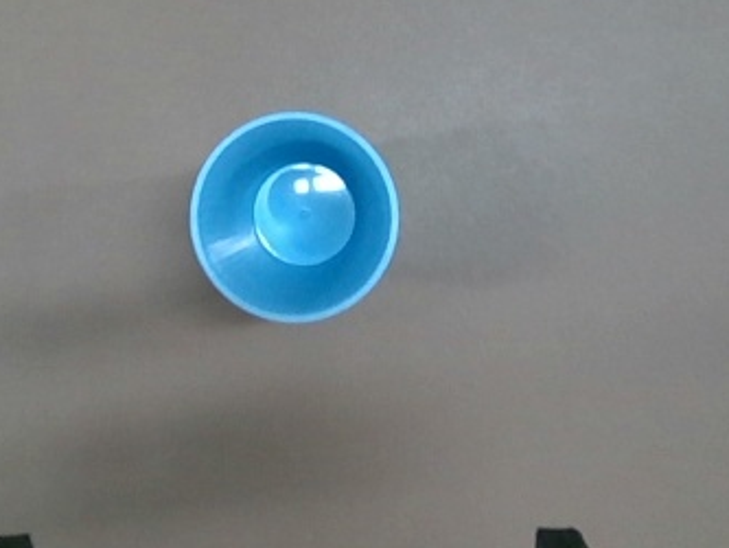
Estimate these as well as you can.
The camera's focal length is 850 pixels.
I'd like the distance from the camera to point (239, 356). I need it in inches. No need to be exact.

17 in.

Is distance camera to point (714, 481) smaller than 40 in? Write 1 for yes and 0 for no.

1

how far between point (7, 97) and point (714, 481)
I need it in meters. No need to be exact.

0.42 m.

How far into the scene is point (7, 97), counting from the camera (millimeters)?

421 mm.

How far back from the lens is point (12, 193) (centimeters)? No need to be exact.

43 cm.

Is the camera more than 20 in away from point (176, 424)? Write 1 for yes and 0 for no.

0

